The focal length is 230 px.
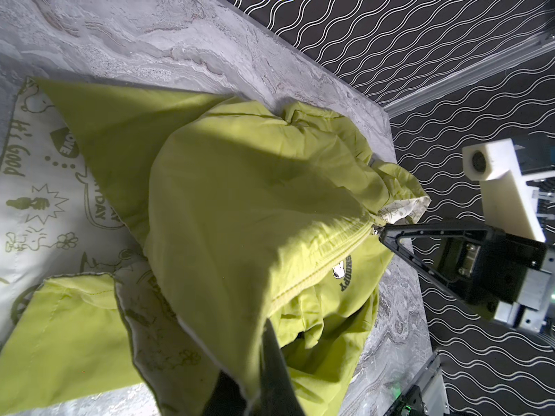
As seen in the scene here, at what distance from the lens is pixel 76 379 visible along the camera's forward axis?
0.612 feet

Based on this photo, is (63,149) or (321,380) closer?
(63,149)

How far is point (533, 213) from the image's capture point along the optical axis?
210 millimetres

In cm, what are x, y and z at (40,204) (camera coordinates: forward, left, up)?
(18.2, 20.3, 0.3)

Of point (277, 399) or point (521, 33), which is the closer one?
point (277, 399)

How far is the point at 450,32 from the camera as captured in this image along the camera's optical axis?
0.568m

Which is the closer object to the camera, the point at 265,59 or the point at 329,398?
the point at 329,398

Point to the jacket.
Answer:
(216, 223)

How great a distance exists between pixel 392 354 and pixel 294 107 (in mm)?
553

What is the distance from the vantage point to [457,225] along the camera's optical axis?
228 mm

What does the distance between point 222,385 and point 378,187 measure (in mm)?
454

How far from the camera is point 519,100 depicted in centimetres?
65.1

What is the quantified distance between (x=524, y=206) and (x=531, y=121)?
0.641 m

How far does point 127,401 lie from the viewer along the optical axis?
0.210 metres

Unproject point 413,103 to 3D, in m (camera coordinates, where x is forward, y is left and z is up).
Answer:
(0.812, -0.454, 0.333)

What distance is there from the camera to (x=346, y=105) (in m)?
0.617

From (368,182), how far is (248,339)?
0.422 meters

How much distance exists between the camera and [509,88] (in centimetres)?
66.4
